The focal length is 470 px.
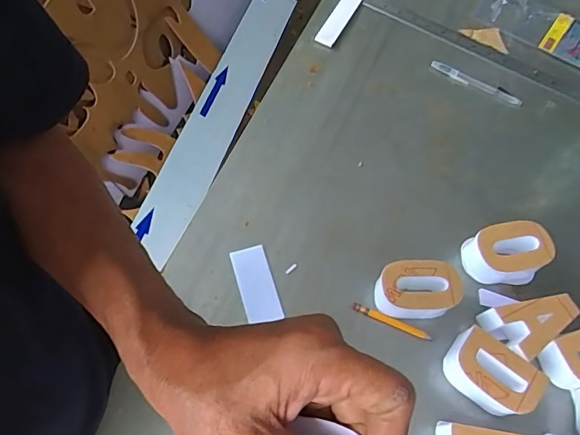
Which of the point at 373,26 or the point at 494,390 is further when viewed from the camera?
the point at 373,26

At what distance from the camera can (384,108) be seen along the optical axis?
0.649 meters

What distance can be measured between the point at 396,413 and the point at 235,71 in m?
1.564

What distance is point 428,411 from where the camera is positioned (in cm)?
48.4

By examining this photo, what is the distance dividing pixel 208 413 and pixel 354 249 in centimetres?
36.2

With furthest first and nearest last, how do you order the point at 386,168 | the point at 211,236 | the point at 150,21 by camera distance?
the point at 150,21 → the point at 386,168 → the point at 211,236

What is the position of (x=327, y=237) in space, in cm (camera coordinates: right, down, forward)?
(4.4, 2.4, 55.0)

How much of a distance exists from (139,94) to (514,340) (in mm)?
1213

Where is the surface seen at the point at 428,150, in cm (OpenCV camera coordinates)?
(18.5, -8.9, 61.9)

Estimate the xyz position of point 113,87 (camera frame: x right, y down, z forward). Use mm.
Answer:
(-485, -357, 1280)

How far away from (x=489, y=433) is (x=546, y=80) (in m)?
0.520

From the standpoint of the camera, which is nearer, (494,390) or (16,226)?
(16,226)

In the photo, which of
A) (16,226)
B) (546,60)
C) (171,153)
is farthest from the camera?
(171,153)

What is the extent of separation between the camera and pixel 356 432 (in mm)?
218

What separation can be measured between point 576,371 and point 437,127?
1.104 ft

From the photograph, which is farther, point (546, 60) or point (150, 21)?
point (150, 21)

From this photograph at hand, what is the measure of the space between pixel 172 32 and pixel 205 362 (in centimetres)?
141.8

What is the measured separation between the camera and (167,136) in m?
1.435

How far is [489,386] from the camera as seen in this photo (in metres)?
0.442

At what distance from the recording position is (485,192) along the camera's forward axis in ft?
1.946

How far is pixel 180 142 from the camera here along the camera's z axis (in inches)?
58.78

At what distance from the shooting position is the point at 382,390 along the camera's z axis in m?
0.202

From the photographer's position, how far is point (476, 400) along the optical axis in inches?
18.58
